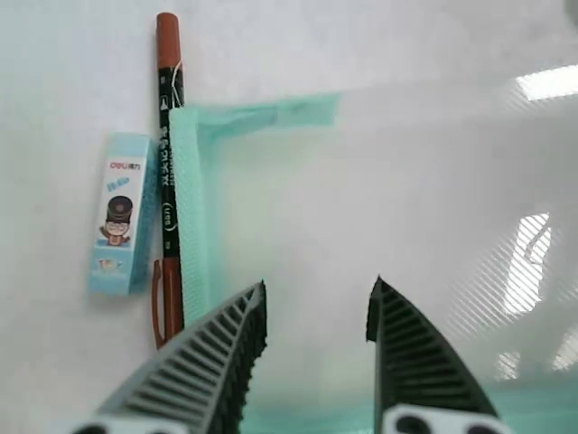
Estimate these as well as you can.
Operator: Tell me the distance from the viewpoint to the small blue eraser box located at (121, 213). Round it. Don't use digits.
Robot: sixteen centimetres
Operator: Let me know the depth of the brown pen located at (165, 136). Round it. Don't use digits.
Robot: seventeen centimetres
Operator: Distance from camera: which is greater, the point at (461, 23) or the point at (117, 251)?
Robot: the point at (461, 23)
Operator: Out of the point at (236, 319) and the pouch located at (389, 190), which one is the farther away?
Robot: the pouch located at (389, 190)
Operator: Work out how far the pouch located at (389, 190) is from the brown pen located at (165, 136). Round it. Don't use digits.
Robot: nine centimetres
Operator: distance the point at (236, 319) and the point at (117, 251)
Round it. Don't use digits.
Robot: seven centimetres
